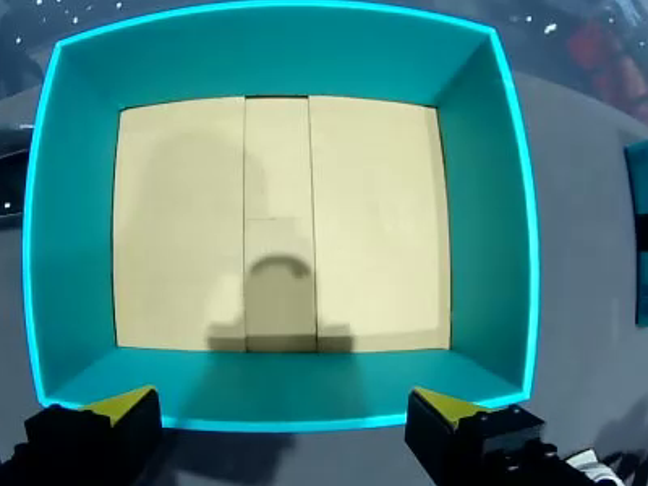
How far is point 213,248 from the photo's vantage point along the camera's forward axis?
32.1 centimetres

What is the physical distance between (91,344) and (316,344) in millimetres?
219

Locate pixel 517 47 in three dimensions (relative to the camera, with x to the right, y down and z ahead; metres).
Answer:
(0.288, -0.292, 0.387)

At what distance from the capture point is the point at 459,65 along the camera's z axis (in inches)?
10.75

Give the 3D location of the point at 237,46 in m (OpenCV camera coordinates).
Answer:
(-0.069, -0.168, 0.249)

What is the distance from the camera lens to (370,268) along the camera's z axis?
336 millimetres

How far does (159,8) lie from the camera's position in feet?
1.102

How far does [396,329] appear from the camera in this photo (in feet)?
1.097

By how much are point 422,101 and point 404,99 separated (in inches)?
0.79

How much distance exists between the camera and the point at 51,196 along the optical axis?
8.09 inches

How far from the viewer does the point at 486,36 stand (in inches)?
8.91

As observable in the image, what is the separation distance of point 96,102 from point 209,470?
0.413 m

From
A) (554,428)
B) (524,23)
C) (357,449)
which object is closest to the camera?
(357,449)

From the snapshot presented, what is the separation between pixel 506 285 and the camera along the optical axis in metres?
0.245

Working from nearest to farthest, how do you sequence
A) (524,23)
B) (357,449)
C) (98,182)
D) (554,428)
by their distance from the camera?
(98,182), (357,449), (554,428), (524,23)

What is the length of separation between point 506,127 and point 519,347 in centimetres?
16.9

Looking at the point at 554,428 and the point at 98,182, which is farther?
the point at 554,428

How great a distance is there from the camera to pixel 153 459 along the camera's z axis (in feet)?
0.990

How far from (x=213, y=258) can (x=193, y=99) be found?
0.568 ft

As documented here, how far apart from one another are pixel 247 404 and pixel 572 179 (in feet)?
1.573

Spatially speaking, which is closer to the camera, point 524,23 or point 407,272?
point 407,272

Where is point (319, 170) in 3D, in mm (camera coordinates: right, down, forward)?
(-4, -72, 337)

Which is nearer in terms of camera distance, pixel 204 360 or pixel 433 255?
pixel 204 360
